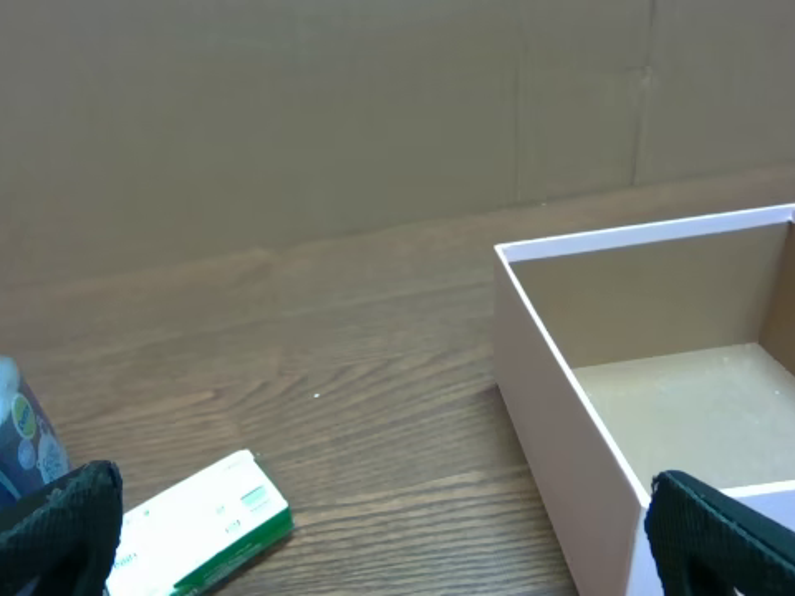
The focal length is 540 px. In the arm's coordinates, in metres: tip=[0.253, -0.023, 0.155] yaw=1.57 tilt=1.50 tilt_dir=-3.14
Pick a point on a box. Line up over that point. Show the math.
Box: at (706, 336)
Where the gripper would land: below the picture
Gap right in the picture ≈ 0.207 m
Gap up in the picture ≈ 0.243 m
Picture right, in the arm's axes = (cos(yaw), sin(yaw)) = (cos(1.57), sin(1.57)) = (0.001, 1.000)
Picture up, in the arm's axes = (-sin(yaw), cos(yaw)) = (-1.000, 0.001)
Move = gap right × picture right + gap up × picture up = 0.207 × (0.001, 1.000) + 0.243 × (-1.000, 0.001) = (-0.243, 0.207) m
Goal = tip + move = (0.253, -0.023) + (-0.243, 0.207) = (0.010, 0.184) m
Distance to move = √((-0.243)² + 0.207²) = 0.319 m
Lined up to begin with (within 0.02 m)? 0.319 ≥ 0.02, so no
